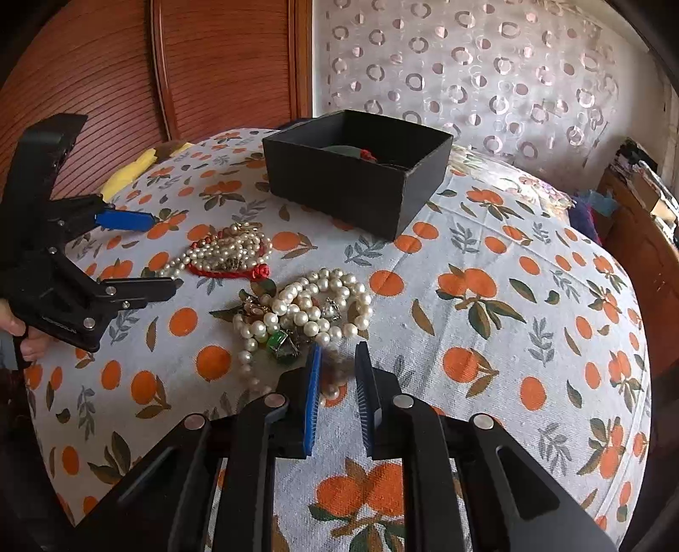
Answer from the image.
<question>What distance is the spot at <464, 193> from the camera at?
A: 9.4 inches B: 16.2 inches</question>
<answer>A</answer>
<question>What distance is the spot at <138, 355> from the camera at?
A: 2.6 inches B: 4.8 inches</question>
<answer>B</answer>
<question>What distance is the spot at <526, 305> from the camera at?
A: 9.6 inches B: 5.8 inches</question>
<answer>B</answer>
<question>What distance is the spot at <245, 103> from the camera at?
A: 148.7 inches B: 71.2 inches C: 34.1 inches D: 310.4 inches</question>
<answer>C</answer>
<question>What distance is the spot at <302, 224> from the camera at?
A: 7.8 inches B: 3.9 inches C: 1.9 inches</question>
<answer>A</answer>
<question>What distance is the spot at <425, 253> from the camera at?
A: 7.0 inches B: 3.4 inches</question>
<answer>A</answer>
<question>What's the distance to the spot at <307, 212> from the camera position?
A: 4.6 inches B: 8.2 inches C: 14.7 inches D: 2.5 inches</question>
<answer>B</answer>
